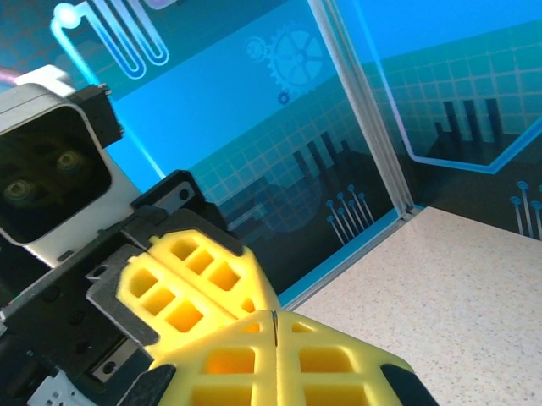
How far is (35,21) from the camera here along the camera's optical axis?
572 mm

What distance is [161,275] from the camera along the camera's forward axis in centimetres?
12.4

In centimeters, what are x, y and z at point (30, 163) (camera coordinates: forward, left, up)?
(10.8, 8.0, 1.4)

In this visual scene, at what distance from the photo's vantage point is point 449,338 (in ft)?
1.83

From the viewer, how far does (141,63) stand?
64.7cm

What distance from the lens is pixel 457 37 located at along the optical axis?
536 millimetres

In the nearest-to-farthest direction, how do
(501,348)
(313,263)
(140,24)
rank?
(501,348) < (140,24) < (313,263)

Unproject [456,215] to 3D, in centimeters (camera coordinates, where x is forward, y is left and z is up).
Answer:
(79.5, -44.6, -2.1)

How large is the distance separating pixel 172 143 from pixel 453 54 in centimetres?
55.7

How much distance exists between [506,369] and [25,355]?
0.65 metres

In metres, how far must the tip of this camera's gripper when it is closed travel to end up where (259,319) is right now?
0.01

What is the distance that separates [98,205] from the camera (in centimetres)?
14.1

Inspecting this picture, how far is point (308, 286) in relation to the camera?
86.6 cm

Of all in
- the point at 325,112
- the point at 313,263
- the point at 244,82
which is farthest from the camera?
the point at 313,263

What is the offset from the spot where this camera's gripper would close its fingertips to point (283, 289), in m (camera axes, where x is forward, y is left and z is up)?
(0.805, -0.029, -0.191)

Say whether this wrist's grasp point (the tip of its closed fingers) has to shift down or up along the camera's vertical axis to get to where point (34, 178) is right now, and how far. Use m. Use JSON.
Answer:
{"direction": "up", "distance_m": 0.044}

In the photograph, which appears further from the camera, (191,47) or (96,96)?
(191,47)

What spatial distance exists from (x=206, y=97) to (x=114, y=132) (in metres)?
0.61

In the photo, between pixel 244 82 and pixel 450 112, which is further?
pixel 244 82

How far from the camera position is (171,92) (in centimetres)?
68.0

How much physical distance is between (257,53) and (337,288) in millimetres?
567

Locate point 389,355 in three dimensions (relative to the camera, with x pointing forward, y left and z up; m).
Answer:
(0.066, -0.024, -0.030)

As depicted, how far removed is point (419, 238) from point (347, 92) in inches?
15.54

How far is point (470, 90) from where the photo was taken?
574 mm

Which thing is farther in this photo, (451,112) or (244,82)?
(244,82)

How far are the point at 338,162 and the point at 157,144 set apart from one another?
44.3cm

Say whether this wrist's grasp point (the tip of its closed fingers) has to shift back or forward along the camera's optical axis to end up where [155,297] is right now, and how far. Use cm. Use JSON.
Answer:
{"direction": "forward", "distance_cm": 2.6}
